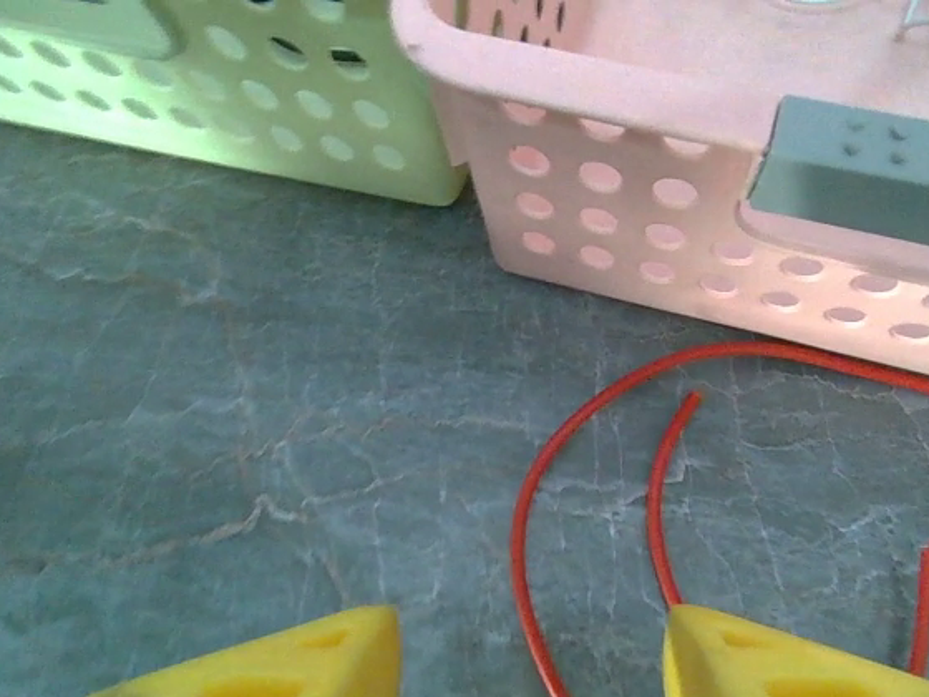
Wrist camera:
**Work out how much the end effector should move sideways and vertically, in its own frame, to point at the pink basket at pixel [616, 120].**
The in-plane displacement from the gripper axis to the pink basket at pixel [616, 120] amounts to 0.5 in right and 2.6 in up.

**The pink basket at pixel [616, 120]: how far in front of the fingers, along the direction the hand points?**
Along the gripper's pointing direction, the pink basket lies ahead of the fingertips by 1.4 in.

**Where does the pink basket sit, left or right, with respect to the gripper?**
The side of the gripper that the pink basket is on is the right.

